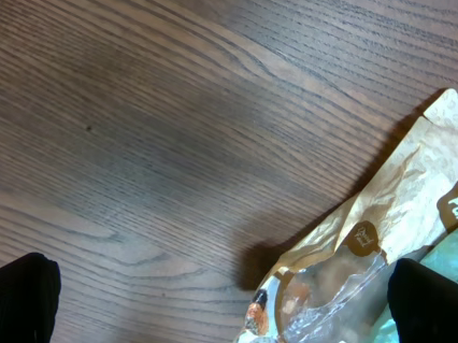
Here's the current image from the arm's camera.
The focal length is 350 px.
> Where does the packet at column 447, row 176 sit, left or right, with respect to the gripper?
right
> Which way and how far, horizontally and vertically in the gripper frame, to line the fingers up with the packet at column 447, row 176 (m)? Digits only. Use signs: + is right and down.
(0.146, 0.040)
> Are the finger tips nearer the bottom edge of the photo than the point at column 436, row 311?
no
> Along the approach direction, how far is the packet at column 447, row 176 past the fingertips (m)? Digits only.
0.120
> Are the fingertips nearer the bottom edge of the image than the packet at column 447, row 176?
yes
